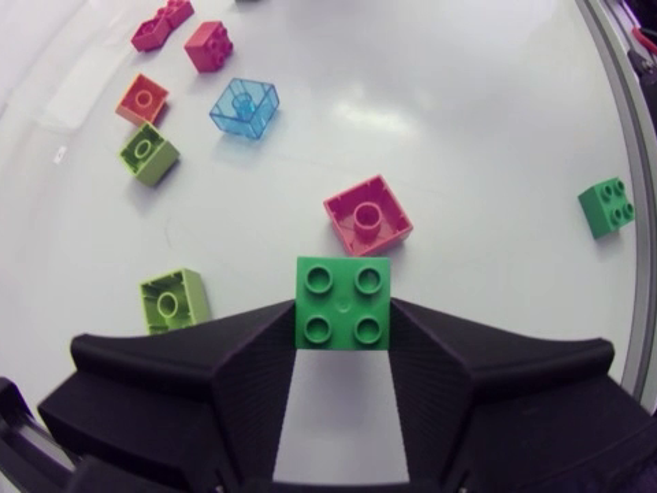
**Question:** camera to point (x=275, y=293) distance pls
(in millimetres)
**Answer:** 161mm.

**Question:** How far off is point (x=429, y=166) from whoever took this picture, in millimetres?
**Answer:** 169mm or so.

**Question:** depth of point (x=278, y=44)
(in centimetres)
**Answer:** Point (x=278, y=44) sits about 20.7cm away.

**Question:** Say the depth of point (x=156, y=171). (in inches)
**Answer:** Point (x=156, y=171) sits about 7.0in away.

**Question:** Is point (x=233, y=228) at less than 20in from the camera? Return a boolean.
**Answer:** true

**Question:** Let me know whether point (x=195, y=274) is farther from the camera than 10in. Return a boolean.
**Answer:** false

